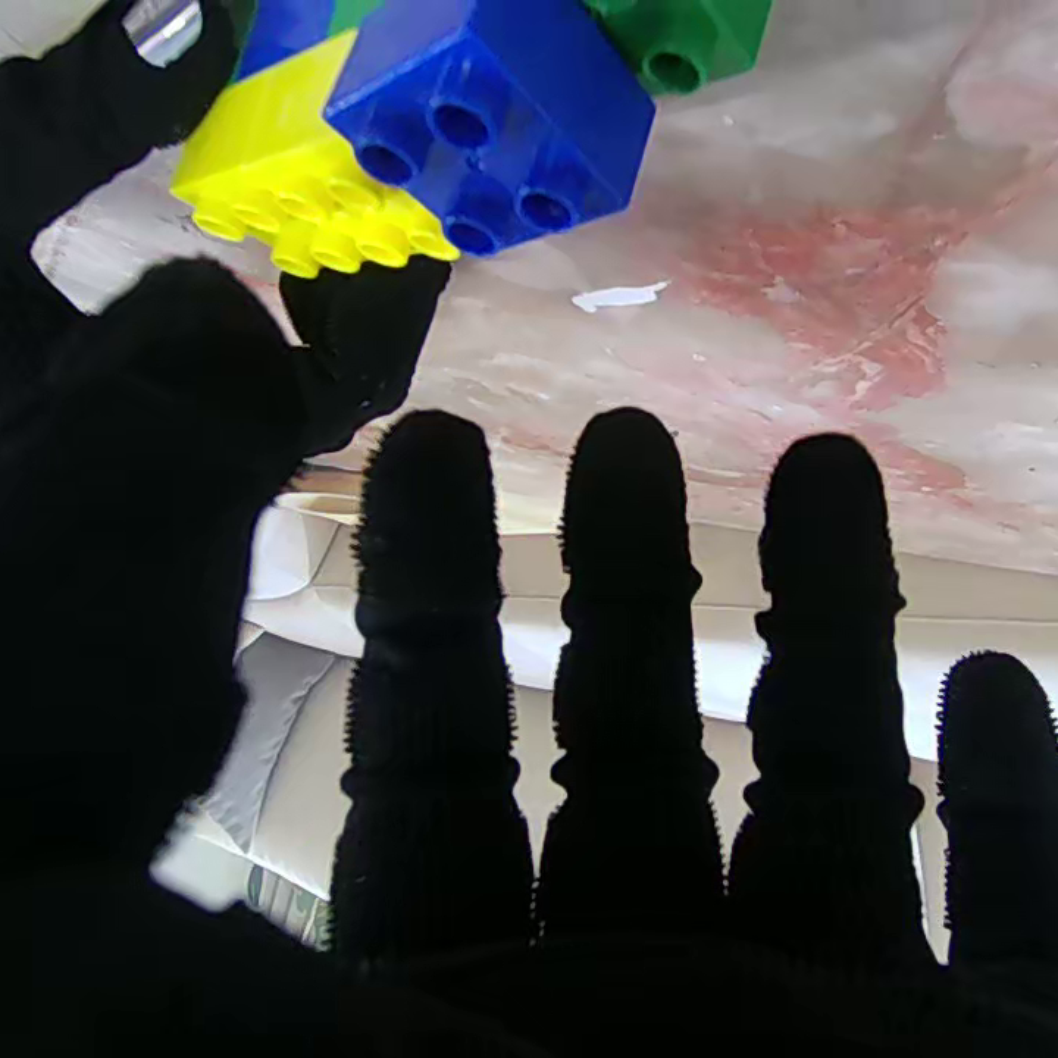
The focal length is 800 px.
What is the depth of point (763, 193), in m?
0.172
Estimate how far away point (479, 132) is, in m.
0.102
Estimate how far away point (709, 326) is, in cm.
24.9
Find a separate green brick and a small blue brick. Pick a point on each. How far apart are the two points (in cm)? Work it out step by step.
Separate green brick: at (685, 41), depth ≈ 10.7 cm
Small blue brick: at (488, 100), depth ≈ 9.8 cm
Offset in the image plane ≈ 2.8 cm
Depth offset = 10.7 - 9.8 = 0.9 cm
Distance = sqrt(offset in the image plane^2 + depth offset^2) = sqrt(2.8^2 + 0.9^2) = 2.9 cm
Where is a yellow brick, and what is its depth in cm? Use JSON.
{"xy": [274, 185], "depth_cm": 13.7}
